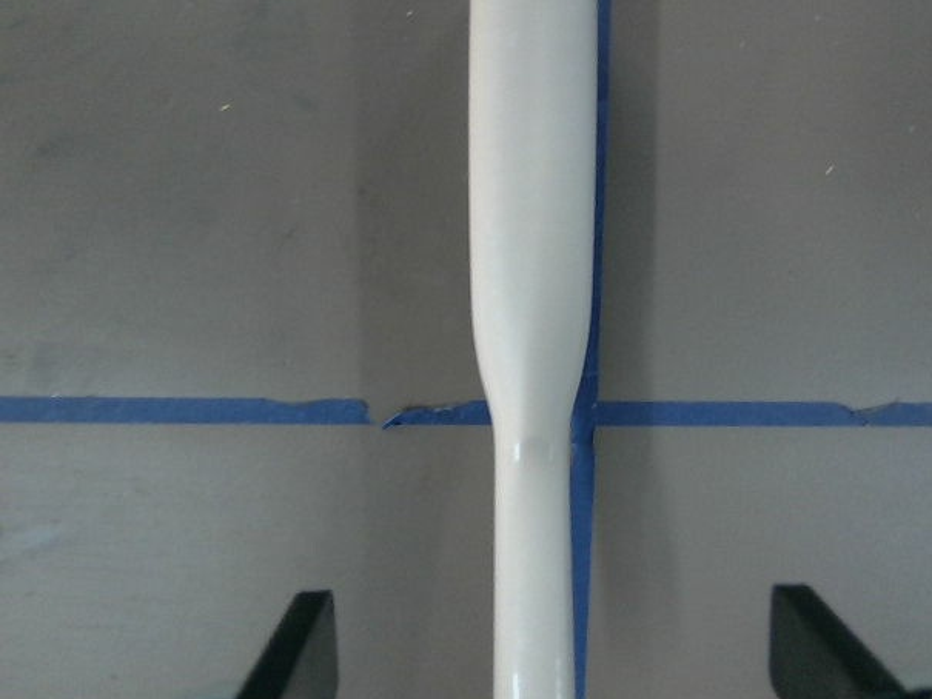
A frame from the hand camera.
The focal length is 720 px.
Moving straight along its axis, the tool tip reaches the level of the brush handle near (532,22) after 2.7 in.
